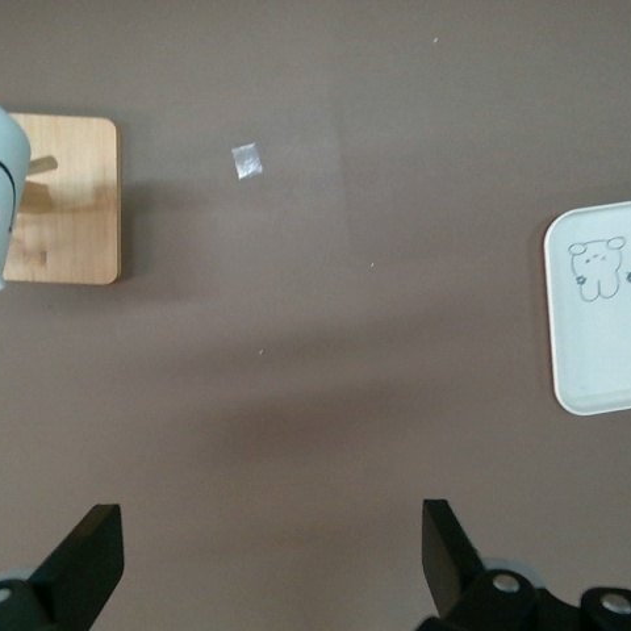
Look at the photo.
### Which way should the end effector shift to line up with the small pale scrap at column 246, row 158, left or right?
Left

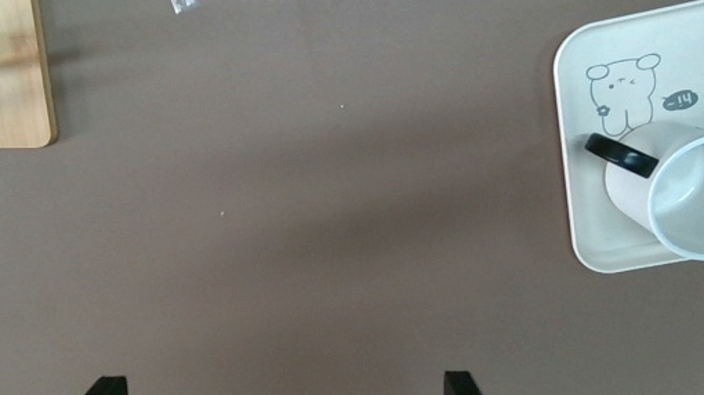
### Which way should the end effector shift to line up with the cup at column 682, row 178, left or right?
Right

